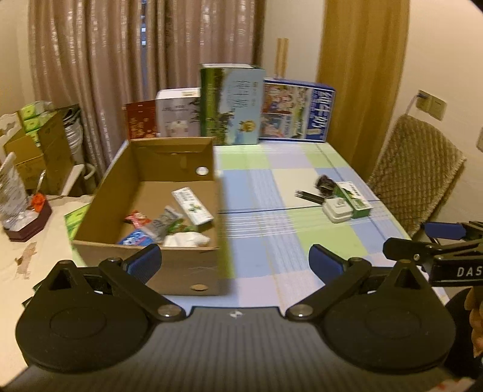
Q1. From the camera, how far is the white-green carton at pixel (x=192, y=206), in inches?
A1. 19.0 in

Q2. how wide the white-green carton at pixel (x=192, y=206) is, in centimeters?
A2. 4.5 cm

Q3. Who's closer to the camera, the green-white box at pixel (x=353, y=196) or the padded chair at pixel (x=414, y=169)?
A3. the green-white box

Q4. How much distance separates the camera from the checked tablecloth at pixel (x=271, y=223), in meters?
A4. 0.495 m

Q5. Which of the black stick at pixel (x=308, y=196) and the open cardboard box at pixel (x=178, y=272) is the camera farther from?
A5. the black stick

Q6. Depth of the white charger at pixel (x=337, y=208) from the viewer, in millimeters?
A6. 502 mm

